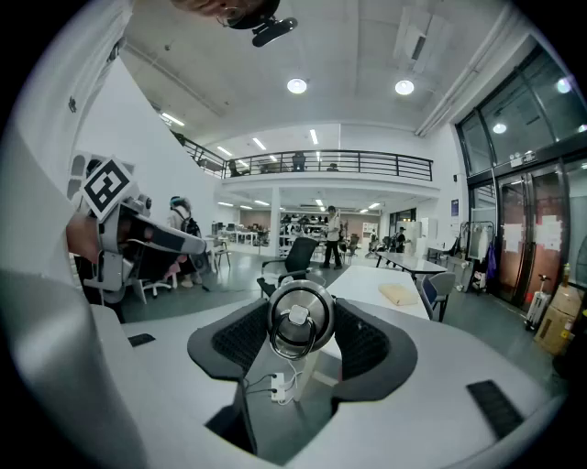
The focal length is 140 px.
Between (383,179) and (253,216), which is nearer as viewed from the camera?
(383,179)

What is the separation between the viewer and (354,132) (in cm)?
376.0

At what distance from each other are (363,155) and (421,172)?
1.940 meters

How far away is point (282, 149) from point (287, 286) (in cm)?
556.5

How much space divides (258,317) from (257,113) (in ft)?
18.043

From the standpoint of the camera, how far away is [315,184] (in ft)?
13.094

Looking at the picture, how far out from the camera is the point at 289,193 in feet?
15.329

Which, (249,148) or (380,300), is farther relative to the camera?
(249,148)

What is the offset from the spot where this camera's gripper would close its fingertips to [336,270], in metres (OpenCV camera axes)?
(1.005, 0.920, 3.514)

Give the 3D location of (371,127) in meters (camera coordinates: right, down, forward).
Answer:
(2.390, -3.523, 3.590)

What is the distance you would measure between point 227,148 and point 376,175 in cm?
552.5

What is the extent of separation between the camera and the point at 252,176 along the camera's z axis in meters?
4.417

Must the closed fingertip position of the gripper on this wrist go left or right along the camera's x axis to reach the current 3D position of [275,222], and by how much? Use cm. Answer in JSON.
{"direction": "left", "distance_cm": 75.5}

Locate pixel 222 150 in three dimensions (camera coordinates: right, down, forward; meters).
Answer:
(-3.035, -3.335, 4.606)

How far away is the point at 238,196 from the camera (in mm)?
4906

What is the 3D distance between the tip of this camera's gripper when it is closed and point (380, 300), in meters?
0.780

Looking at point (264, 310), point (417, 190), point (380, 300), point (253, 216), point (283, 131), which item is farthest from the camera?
point (253, 216)

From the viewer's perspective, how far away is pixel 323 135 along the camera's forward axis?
4131 mm

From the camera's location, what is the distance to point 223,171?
4.773 m

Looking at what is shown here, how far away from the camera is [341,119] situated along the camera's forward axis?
3.614m

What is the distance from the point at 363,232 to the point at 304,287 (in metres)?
5.563

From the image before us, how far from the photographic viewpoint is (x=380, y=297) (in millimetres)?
700

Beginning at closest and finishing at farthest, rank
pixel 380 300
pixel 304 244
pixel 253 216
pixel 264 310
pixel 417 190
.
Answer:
pixel 264 310, pixel 380 300, pixel 304 244, pixel 417 190, pixel 253 216

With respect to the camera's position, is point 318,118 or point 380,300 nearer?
point 380,300

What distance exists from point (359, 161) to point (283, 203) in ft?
9.856

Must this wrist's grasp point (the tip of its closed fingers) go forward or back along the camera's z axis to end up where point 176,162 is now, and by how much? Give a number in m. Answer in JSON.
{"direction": "forward", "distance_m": 1.840}

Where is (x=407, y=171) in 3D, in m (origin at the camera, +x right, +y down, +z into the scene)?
(3.299, -1.919, 3.381)
